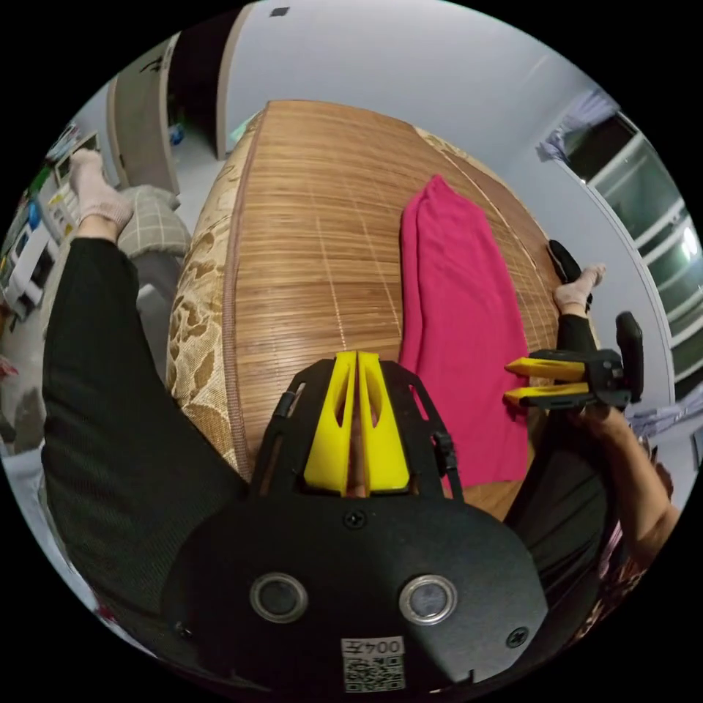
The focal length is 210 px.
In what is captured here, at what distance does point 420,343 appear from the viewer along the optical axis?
0.32 meters

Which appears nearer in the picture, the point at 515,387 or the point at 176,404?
the point at 176,404

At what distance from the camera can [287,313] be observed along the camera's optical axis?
263 mm

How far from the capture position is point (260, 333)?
0.24 metres

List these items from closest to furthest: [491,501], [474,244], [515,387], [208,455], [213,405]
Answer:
[208,455] < [213,405] < [491,501] < [515,387] < [474,244]

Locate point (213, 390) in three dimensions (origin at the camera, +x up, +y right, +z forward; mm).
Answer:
(-38, -167, 211)

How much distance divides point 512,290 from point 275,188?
0.63m

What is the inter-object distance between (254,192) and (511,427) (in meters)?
0.70

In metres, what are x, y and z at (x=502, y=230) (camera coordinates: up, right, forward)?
(0.529, 0.614, 0.625)

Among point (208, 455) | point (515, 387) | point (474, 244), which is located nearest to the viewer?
point (208, 455)

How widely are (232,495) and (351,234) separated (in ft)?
1.40

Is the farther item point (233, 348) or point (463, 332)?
point (463, 332)

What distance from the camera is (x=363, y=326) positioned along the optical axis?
0.964 ft

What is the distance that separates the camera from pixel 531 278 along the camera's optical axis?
577 mm

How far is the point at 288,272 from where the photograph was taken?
0.28m

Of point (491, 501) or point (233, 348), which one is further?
point (491, 501)

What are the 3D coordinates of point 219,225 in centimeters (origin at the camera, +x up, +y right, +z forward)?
(23.6, -23.9, 27.6)

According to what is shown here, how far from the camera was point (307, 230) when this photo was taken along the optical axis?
1.035 ft

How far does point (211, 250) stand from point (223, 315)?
0.14 metres

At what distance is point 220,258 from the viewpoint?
258 mm

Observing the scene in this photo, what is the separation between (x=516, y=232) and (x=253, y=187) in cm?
109.5

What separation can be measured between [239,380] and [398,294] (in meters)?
0.27

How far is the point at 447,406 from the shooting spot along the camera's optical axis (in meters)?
0.29
